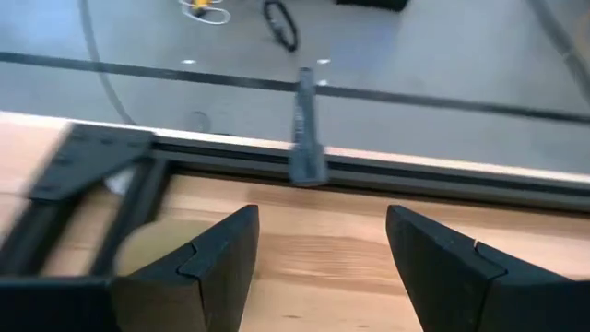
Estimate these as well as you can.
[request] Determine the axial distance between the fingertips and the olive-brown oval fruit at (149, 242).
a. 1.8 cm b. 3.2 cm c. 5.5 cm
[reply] b
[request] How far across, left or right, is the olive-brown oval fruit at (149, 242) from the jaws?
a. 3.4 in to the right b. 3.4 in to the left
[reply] b
